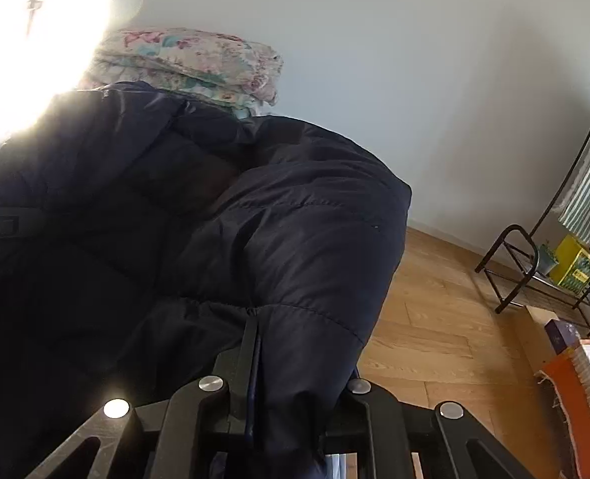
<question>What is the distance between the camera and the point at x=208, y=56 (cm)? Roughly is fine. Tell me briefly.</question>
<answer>It's 76 cm away.</answer>
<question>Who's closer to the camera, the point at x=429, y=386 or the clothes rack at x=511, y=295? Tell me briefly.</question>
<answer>It's the point at x=429, y=386.</answer>
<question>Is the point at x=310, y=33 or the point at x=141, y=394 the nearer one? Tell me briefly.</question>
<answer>The closer one is the point at x=141, y=394.</answer>
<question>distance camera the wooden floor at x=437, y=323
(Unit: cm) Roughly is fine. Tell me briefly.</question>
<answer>Estimated at 107 cm.</answer>
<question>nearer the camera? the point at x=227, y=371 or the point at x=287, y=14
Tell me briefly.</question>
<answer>The point at x=227, y=371, by the look of it.</answer>
